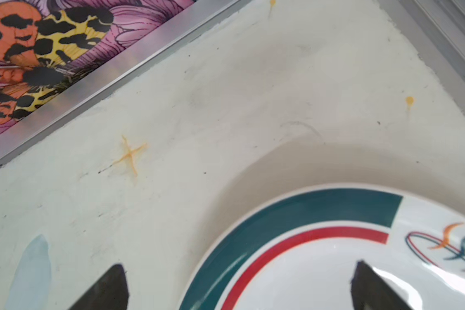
The axial distance from the jaws to the teal-rimmed plate at pixel column 321, row 288 is 3.8 cm.
You point straight at the teal-rimmed plate at pixel column 321, row 288 after moving 4.6 cm to the right and 6.3 cm down.
